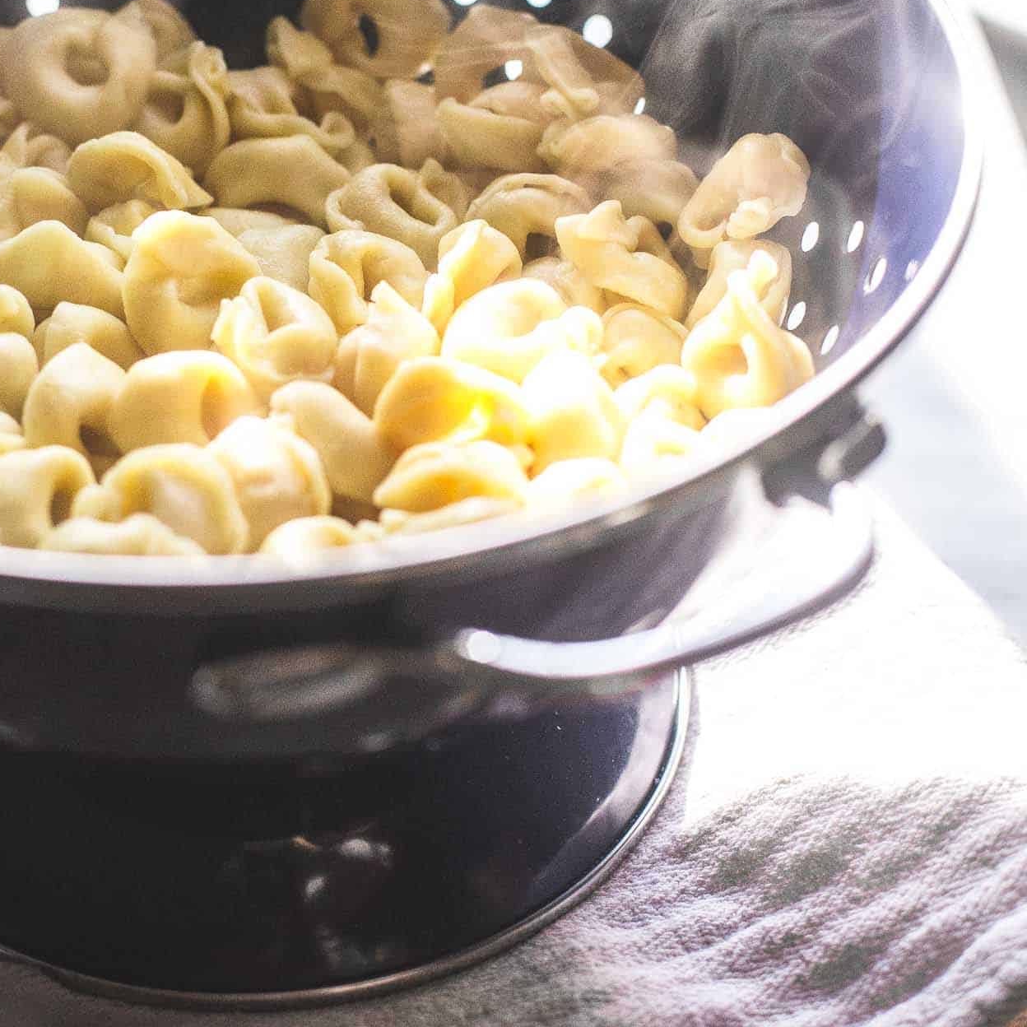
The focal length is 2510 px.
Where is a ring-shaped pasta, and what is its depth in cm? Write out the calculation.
Location: (172, 494)
Endpoints: (84, 488), (242, 511)
Span in pixels = sqrt((242 - 84)^2 + (511 - 488)^2) = 160 px
Real span ≈ 3.0 cm
Distance from the camera = focal length * real span / span in pixels = 2510 * 3.0 / 160 = 47.1 cm
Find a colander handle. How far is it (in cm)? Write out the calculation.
Location: (700, 632)
Endpoints: (499, 682), (871, 518)
Span in pixels = sqrt((871 - 499)^2 + (682 - 518)^2) = 407 px
Real span ≈ 6.8 cm
Distance from the camera = focal length * real span / span in pixels = 2510 * 6.8 / 407 = 41.9 cm
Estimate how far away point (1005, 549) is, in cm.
59.7
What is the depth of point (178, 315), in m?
0.566
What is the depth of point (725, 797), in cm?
53.1
